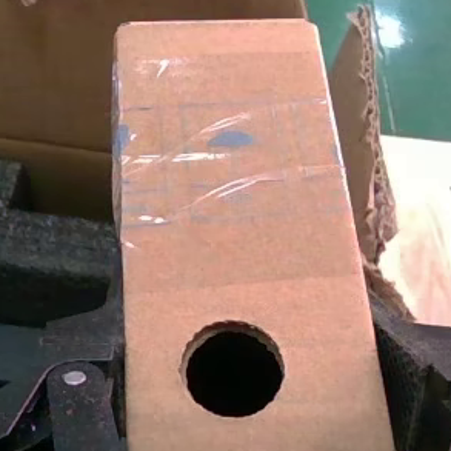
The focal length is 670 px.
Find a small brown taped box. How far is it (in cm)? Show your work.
Location: (231, 214)
Edges: (126, 329), (366, 296)
Size in pixels = √((366 - 126)² + (329 - 296)²) = 242 px
Real size ≈ 4.8 cm
Distance = focal length · real size / size in pixels = 670 · 4.8 / 242 = 13.3 cm
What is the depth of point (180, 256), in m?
0.135
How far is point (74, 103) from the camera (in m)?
0.401
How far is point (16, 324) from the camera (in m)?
0.452
